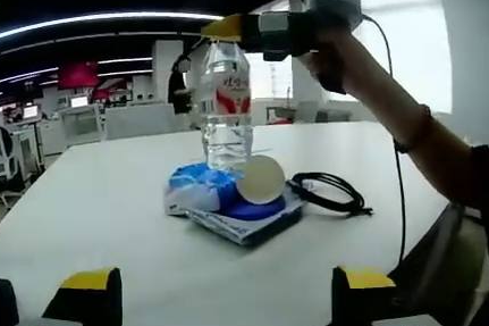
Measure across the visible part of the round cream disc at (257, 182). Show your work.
True span ≈ 6.8 cm
Edges: (244, 196), (277, 163)
Apparent span = √((277 − 244)² + (196 − 163)²) = 47 px
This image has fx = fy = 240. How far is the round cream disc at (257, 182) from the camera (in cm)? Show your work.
Depth = focal length × true span / apparent span = 240 × 6.8 / 47 = 34.7 cm
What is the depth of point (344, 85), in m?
0.245
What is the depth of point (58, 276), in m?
0.191
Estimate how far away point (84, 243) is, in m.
0.263
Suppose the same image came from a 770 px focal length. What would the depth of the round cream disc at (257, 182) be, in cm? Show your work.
Depth = focal length × true span / apparent span = 770 × 6.8 / 47 = 111.4 cm
